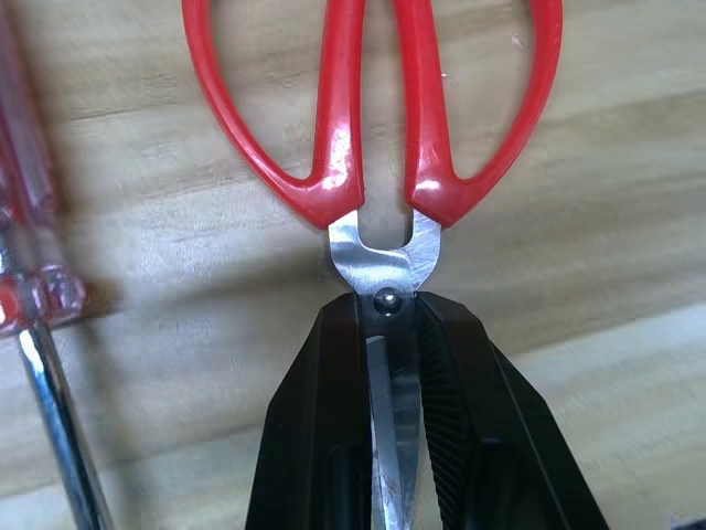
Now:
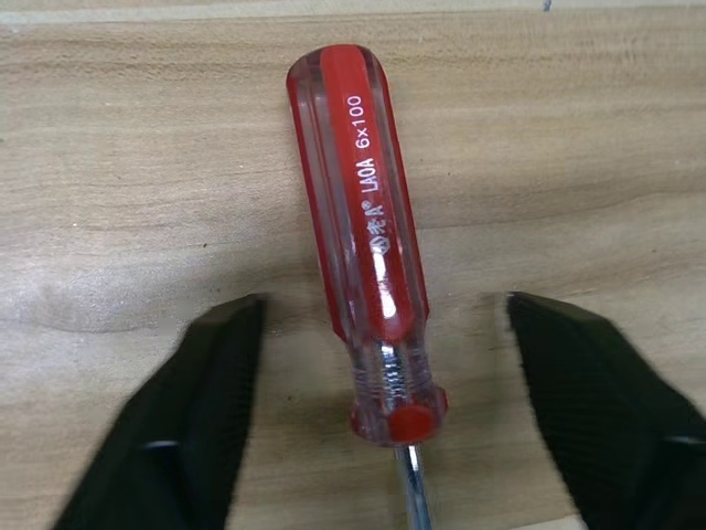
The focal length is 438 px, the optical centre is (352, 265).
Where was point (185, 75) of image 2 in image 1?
out of view
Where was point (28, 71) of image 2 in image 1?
out of view
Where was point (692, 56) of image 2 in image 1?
out of view
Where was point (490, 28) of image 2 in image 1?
out of view
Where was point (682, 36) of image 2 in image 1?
out of view
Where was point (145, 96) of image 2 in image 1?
out of view
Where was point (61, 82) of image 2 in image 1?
out of view
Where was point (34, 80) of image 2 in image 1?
out of view
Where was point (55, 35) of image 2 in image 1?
out of view
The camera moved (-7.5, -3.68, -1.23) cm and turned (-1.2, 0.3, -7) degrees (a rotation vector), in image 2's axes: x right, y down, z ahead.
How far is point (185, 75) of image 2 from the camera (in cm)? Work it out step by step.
In image 1: out of view, so can't triangulate
Depth ≈ 10.5 cm
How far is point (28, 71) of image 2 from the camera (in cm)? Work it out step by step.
In image 1: out of view, so can't triangulate
Depth ≈ 10.2 cm
